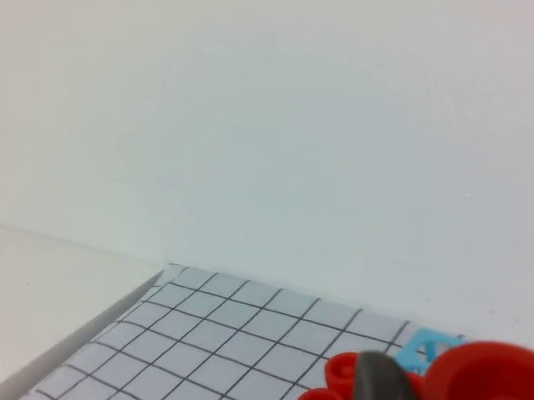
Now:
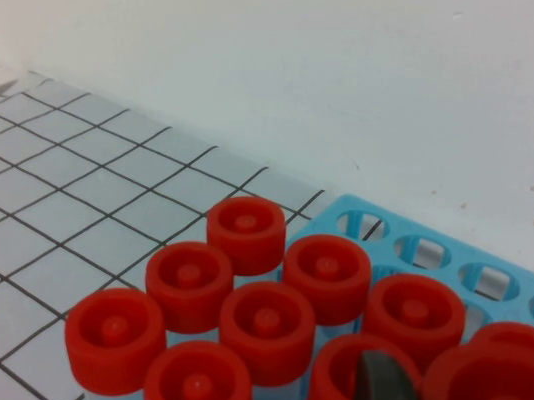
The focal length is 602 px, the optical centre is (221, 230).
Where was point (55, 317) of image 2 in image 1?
out of view
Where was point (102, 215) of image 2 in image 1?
[247, 368]
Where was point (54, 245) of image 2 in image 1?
[220, 396]
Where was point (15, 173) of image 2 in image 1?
[180, 346]
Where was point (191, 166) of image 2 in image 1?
[303, 318]
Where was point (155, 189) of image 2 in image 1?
[281, 341]
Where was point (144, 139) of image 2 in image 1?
[264, 302]
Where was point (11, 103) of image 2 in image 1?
[164, 292]
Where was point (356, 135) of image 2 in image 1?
[421, 279]
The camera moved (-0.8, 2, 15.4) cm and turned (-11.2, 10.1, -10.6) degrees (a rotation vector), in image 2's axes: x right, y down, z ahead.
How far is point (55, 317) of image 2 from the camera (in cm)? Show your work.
Match in image 1: out of view, so can't triangulate
Depth ~ 31.0 cm
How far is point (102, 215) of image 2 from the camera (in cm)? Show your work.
Match in image 1: (247, 368)
Lens distortion: small
Without the rotation = (247, 368) rotated by (11.2, -10.1, 10.6) degrees = (127, 242)
Shift in y = 242 - 215 = 27 px
Pixels from centre = 242 - 230 = 12 px
Depth = (focal length * move down - pixels from centre * move ahead) / shift = (602 * 2 - 12 * 15.4) / 27 = (1204 - 184.8) / 27 = 1019.2 / 27 = 37.7 cm
